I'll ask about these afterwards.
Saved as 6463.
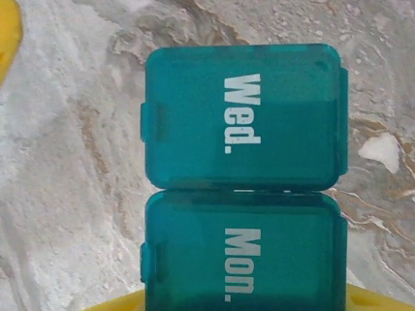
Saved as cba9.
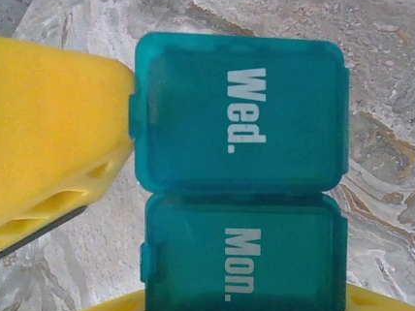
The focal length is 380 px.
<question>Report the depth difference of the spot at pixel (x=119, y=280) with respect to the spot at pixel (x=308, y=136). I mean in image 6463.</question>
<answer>177 millimetres</answer>
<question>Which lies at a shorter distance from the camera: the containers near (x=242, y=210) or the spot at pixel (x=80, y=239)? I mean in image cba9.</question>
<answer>the containers near (x=242, y=210)</answer>
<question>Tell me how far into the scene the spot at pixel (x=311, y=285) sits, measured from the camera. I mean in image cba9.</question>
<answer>70 millimetres</answer>
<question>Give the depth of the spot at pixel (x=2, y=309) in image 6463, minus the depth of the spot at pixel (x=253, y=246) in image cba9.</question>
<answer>220 millimetres</answer>
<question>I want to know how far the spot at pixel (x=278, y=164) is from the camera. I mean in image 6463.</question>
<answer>72 millimetres</answer>
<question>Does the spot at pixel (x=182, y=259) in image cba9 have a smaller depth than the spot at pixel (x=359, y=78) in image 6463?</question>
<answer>yes</answer>
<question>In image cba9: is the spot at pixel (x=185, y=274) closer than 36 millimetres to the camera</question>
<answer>no</answer>
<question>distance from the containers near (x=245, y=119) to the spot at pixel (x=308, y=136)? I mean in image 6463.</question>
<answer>12 millimetres</answer>
